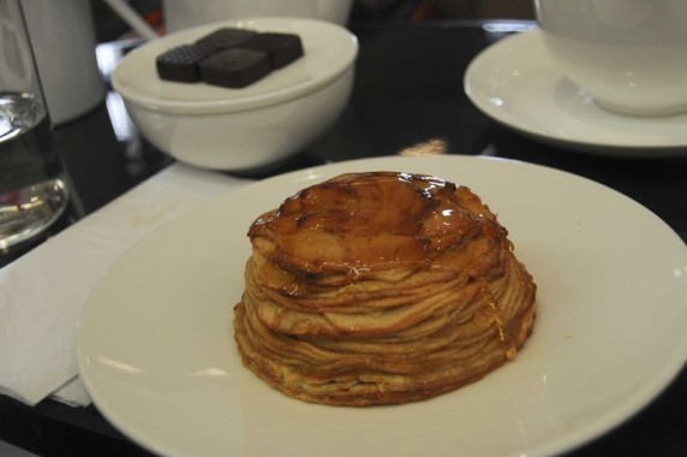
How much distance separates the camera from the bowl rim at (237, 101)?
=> 55.8 centimeters
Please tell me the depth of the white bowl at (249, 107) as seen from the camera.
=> 56.1 centimeters
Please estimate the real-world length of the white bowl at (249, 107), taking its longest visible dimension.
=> 10.7 centimeters
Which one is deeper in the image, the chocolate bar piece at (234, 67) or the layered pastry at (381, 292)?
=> the chocolate bar piece
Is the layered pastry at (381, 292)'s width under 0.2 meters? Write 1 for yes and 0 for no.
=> 1
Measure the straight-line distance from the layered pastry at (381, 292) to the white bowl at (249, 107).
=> 17.1 centimeters
